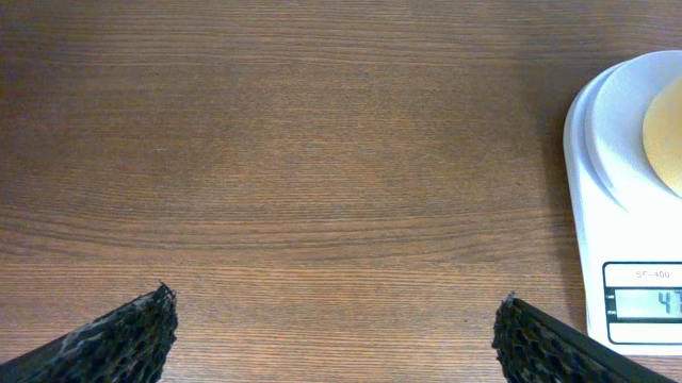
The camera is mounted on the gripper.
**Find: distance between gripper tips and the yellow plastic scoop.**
approx. 24.4 cm

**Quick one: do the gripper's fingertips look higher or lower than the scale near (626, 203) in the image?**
lower

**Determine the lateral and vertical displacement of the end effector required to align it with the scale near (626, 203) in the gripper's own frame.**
20.0 cm to the right, 4.1 cm down

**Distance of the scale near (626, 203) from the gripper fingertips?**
approx. 24.8 cm

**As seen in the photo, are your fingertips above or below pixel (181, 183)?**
below

